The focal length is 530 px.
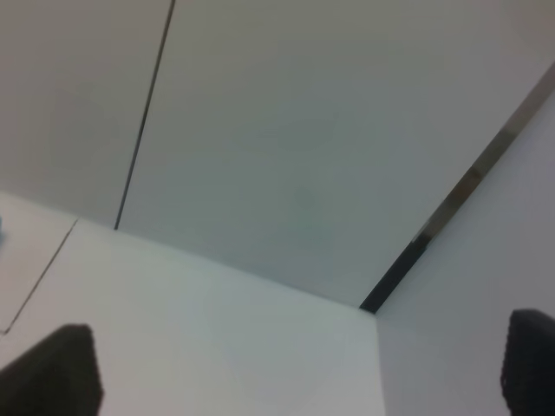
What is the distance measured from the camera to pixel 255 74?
1.952 feet

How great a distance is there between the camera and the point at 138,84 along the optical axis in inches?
24.27

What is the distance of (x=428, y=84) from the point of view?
59.0cm

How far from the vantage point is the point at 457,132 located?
62.7 cm

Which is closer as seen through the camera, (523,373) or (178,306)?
(523,373)

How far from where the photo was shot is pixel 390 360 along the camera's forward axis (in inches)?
30.41

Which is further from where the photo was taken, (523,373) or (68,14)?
(68,14)

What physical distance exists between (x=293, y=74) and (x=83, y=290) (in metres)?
0.381

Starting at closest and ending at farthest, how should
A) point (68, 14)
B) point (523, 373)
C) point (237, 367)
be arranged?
point (523, 373) < point (68, 14) < point (237, 367)

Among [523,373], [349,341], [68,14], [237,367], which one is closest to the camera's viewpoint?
[523,373]

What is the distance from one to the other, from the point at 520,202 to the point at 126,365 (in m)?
0.493

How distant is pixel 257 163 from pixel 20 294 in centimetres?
32.8

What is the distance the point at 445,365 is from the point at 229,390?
265 millimetres

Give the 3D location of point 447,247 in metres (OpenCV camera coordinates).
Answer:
(0.229, 0.053, 0.721)

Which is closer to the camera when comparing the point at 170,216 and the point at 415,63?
the point at 415,63

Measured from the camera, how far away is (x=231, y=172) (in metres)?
0.690

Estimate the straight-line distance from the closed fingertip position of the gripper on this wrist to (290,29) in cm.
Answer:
49.0

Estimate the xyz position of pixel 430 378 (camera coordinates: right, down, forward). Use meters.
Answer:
(0.188, 0.211, 0.662)

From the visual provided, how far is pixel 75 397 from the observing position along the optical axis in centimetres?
10.7

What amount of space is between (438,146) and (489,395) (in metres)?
0.285

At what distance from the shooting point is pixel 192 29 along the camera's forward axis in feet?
1.855

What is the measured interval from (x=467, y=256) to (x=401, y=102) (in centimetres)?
21.5

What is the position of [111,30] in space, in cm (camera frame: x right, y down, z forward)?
(-18.1, -19.2, 57.5)

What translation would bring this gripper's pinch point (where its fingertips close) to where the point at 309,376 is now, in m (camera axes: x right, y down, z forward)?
(0.038, 0.200, 0.604)

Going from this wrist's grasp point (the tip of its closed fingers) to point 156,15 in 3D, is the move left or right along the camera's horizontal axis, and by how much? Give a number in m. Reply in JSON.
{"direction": "left", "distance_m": 0.132}

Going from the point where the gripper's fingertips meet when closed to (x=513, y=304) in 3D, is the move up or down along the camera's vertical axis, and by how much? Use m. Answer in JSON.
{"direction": "down", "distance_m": 0.070}

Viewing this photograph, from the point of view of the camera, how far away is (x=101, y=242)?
0.757m
